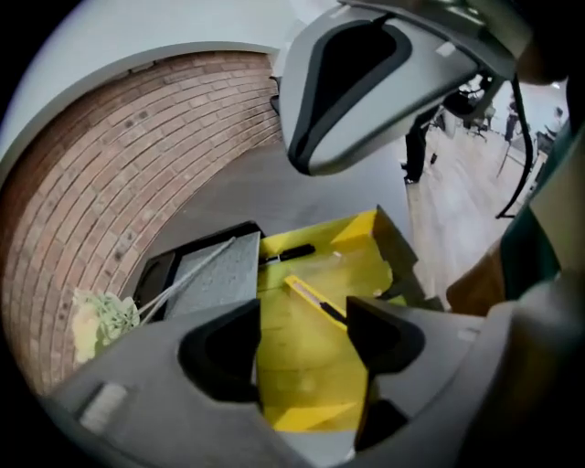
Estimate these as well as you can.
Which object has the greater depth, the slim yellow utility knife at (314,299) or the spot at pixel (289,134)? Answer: The slim yellow utility knife at (314,299), I'd say.
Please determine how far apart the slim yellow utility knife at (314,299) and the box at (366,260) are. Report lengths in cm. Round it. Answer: It's about 8cm.
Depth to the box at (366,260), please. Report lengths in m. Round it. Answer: I'd estimate 0.17m.
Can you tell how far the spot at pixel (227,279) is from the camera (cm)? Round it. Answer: Around 14cm.
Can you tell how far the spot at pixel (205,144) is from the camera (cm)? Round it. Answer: It's 57cm away.
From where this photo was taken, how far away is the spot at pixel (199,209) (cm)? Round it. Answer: That's 44cm.
